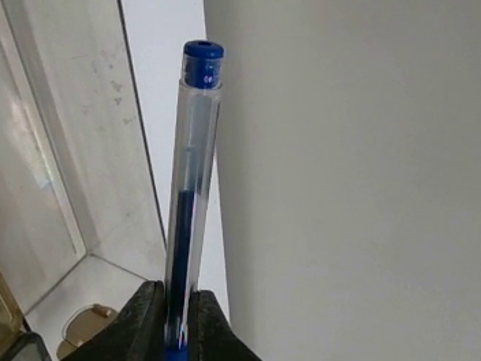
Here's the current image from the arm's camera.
Q: Relative to my fingertips, how far to the side is the blue pen located at (202,55)? Answer in cm. Tell me briefly.
A: 0.7 cm to the right to line up with the blue pen located at (202,55).
Q: Give the along-axis distance from the fingertip plane to the blue pen located at (202,55). Answer in cm. Tell me briefly.
A: The blue pen located at (202,55): 0.8 cm.
